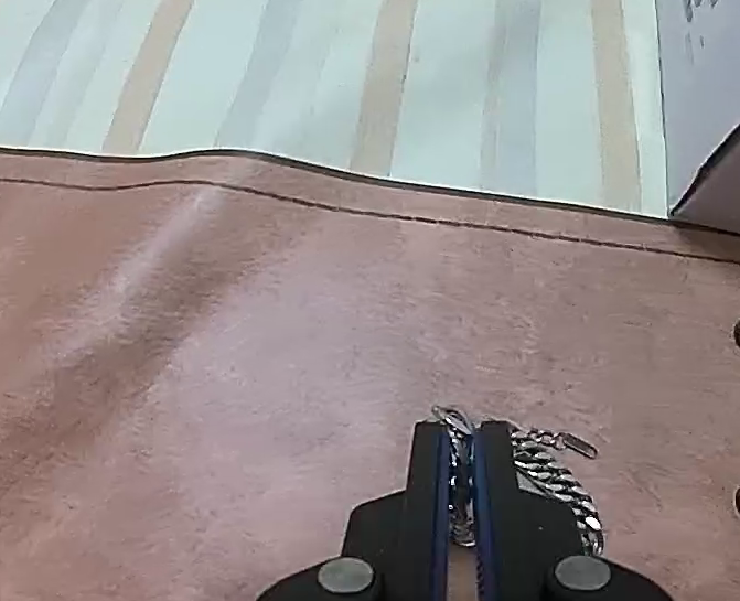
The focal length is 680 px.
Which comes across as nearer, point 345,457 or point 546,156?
point 345,457

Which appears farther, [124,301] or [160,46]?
[160,46]

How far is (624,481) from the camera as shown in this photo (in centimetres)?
17.3

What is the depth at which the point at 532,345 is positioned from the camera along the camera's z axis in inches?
7.34

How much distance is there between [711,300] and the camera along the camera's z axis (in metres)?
0.193

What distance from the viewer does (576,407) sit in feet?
0.592

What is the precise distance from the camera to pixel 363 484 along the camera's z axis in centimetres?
17.2

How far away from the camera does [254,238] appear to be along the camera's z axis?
0.194 meters

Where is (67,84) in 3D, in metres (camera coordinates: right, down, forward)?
(-0.107, -0.073, 0.210)

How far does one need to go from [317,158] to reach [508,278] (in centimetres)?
6.8

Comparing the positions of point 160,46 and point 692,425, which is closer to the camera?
point 692,425

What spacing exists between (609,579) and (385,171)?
15.3 cm

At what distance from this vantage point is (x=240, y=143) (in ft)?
0.670

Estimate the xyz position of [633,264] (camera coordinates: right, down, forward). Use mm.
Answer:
(80, -11, 196)

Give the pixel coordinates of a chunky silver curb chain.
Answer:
(559, 474)

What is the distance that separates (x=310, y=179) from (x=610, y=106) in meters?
0.106

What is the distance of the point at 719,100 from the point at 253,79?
14.6 centimetres

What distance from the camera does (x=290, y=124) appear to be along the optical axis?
20.8 centimetres
